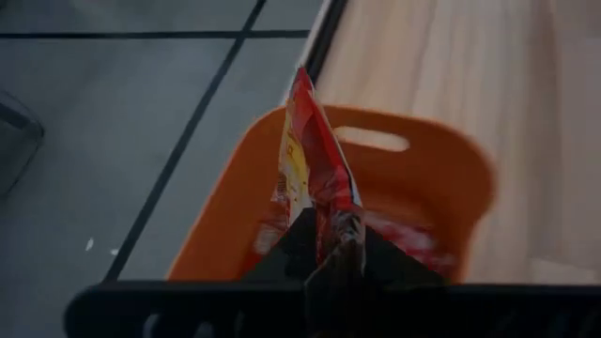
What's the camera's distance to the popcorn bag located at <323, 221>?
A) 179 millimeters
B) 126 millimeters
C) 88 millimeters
C
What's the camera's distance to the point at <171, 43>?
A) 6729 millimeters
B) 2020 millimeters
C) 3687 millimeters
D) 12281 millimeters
B
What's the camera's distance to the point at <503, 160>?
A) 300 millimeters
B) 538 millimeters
A
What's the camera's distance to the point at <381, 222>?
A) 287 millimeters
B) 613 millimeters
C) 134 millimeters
A
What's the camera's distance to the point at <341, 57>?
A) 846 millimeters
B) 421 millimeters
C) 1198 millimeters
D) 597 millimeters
B
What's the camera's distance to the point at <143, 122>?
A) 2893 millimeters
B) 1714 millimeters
B
